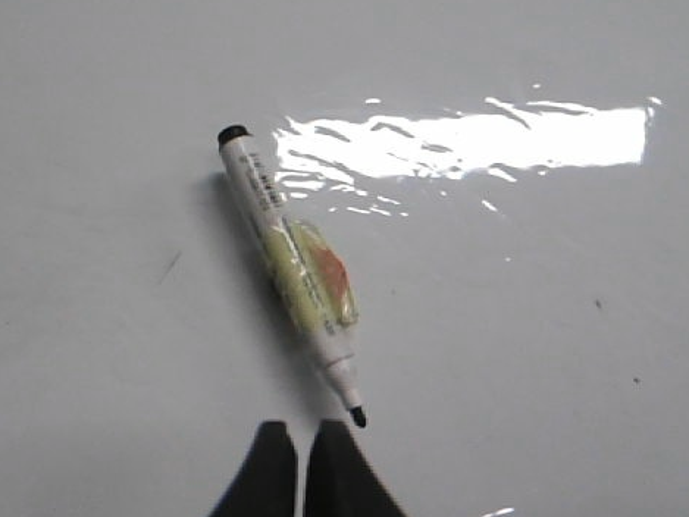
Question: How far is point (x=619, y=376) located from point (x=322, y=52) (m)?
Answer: 0.192

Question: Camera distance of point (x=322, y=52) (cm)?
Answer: 34.1

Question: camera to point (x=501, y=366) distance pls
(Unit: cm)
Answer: 29.8

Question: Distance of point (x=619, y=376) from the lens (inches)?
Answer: 11.8

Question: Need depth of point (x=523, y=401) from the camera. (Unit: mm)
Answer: 293

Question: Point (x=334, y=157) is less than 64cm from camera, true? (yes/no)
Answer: Yes.

